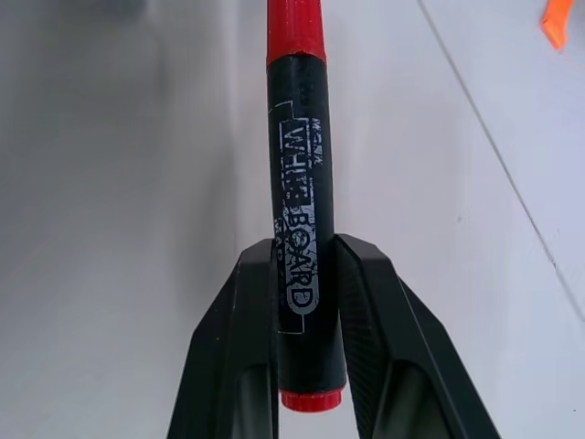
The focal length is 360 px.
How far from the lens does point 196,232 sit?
13.1 centimetres

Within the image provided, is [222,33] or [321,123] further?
[222,33]

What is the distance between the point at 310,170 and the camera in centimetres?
9.2

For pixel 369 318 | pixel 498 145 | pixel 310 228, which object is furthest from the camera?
pixel 498 145

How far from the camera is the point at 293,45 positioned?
0.10 metres

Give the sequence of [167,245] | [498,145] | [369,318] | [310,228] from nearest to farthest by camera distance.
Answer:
[369,318] → [310,228] → [167,245] → [498,145]

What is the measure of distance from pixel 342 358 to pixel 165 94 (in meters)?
0.11

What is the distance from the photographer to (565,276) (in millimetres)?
233

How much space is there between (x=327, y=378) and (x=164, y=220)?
0.252 feet

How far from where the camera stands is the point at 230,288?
0.236 feet

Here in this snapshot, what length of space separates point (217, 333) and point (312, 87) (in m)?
0.07

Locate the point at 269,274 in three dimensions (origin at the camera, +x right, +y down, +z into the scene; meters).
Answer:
(-0.004, 0.012, 0.075)

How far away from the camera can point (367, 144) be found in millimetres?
175

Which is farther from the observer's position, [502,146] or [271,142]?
[502,146]

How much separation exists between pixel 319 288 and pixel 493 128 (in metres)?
0.21

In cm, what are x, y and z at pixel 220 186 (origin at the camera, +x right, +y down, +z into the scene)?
(-2.6, -1.3, 13.9)

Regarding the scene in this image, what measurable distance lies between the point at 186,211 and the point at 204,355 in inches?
3.09

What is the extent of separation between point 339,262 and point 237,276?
27 mm

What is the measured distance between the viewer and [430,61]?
0.715ft

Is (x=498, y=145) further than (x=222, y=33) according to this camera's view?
Yes

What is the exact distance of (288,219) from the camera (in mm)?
91

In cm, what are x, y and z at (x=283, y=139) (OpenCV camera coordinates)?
(-0.1, -2.1, 9.3)

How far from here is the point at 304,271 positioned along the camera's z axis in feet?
0.29
